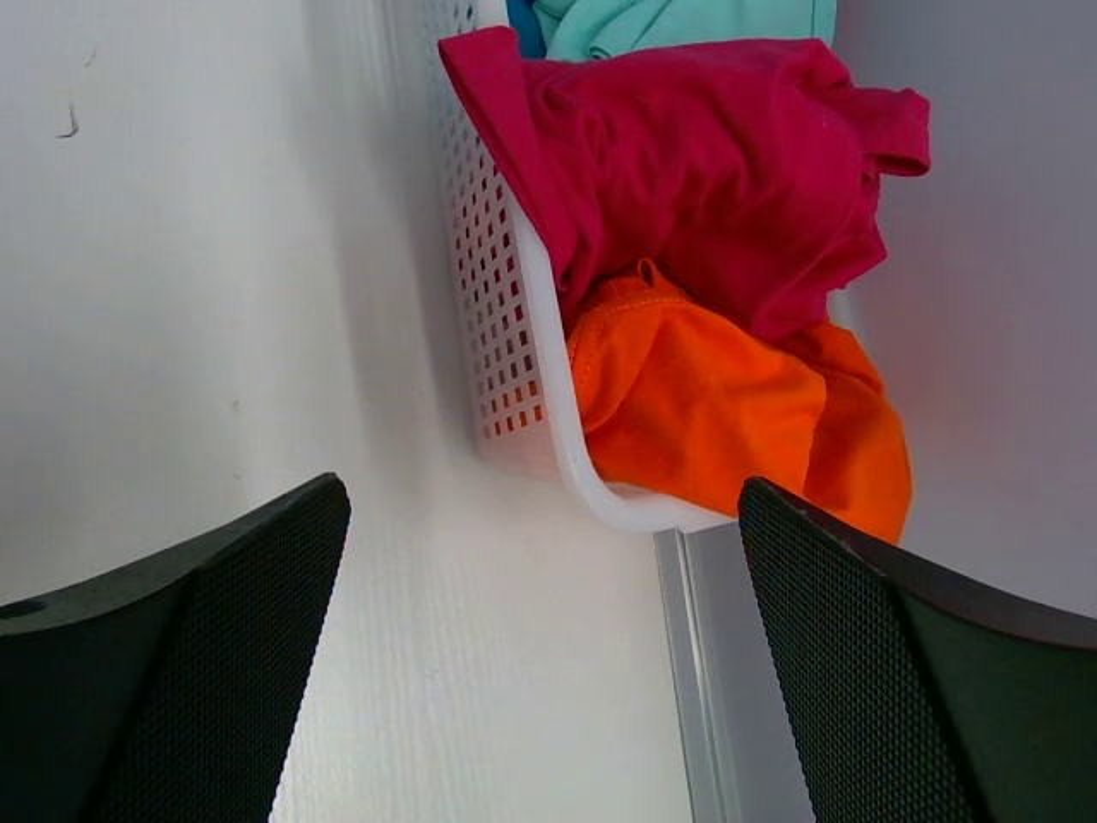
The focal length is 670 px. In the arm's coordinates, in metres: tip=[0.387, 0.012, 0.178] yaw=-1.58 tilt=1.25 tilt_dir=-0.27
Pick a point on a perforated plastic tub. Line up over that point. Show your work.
Perforated plastic tub: at (511, 330)
Going straight down, the gripper lands at: (295, 542)
Error right in the image ~ 0.056 m
Error up in the image ~ 0.086 m
Image right, in the arm's axes = (cos(yaw), sin(yaw)) = (cos(-1.58), sin(-1.58)) = (-0.009, -1.000)
Image up, in the arm's axes = (-sin(yaw), cos(yaw)) = (1.000, -0.009)
Move = error right * image right + error up * image up = 0.056 * (-0.009, -1.000) + 0.086 * (1.000, -0.009) = (0.085, -0.057) m
Goal = tip + move = (0.387, 0.012) + (0.085, -0.057) = (0.472, -0.045) m
Distance to move = sqrt(0.085**2 + (-0.057)**2) = 0.102 m
Lined up before the move (within 0.02 m)? 0.102 >= 0.02, so no
